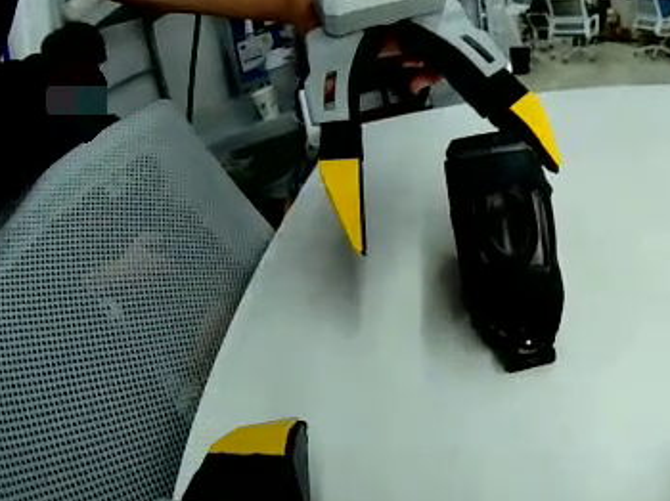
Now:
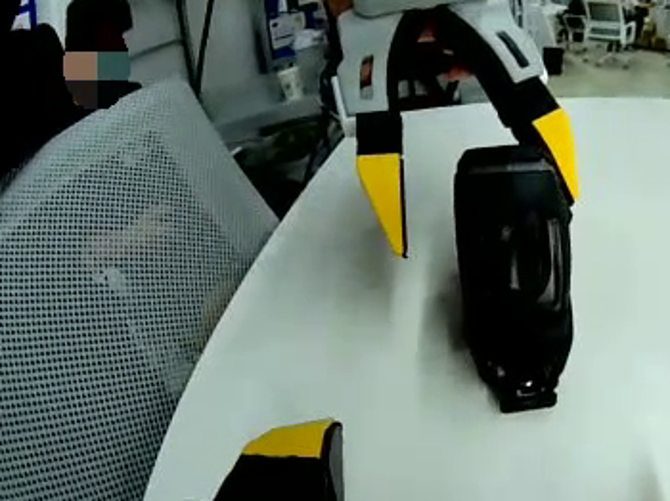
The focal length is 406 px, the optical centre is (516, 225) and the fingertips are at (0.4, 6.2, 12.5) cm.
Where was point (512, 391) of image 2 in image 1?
[514, 350]
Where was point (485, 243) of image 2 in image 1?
[476, 213]
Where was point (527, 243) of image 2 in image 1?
[514, 214]
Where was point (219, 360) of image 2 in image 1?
[227, 371]
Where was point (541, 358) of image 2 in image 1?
[539, 316]
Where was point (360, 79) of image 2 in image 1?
[324, 94]
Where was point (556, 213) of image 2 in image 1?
[538, 184]
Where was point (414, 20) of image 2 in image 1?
[377, 35]
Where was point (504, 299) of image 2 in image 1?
[499, 264]
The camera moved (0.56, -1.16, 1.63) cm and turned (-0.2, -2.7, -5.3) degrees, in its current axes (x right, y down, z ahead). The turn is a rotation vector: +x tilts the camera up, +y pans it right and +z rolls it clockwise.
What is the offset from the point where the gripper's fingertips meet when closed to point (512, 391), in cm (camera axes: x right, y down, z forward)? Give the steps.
Match in image 1: (514, 350)
Lens distortion: too large to triangulate
Depth ≈ 15.9 cm
Right of the camera ≈ -0.2 cm
Down from the camera ≈ 6.9 cm
Offset = (right, down, depth) - fingertips = (-0.2, 6.9, 15.9) - (0.4, 6.2, 12.5) = (-0.6, 0.7, 3.4) cm
Between the fingers? no
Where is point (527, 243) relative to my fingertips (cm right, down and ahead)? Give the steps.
Match in image 1: (514, 214)
Lens distortion: small
Corrected for the turn = (514, 214) rotated by (0.2, 2.7, 5.3) degrees = (534, 213)
Disparity in y = 213 - 243 = -30 px
Pixels from centre = 213 - 225 = -12 px
Depth = (focal length × move down - pixels from centre × move ahead) / disparity = (406 × (-1.16) - (-12) × 1.63) / (-30) = (-470.96 - (-19.56)) / (-30) = -451.4 / (-30) = 15.0 cm
Right of the camera = (x - centre x) × depth / focal length = (527 - 516) × 15.0 / 406 = 0.4 cm
Down from the camera = (y - centre y) × depth / focal length = (243 - 225) × 15.0 / 406 = 0.7 cm
Offset = (right, down, depth) - fingertips = (0.4, 0.7, 15.0) - (0.4, 6.2, 12.5) = (0.0, -5.5, 2.5) cm
Between the fingers? no
